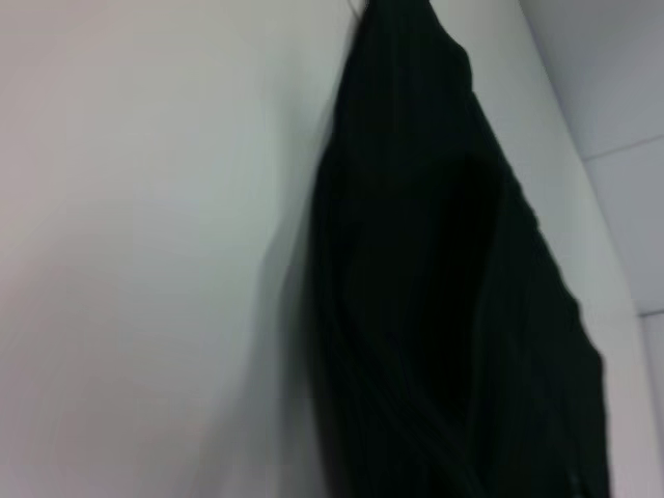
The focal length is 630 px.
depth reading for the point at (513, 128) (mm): 635
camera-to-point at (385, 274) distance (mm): 282
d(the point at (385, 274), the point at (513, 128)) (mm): 410
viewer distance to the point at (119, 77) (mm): 179
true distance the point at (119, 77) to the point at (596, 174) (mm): 982
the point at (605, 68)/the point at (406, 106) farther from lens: point at (605, 68)
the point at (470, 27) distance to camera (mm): 576
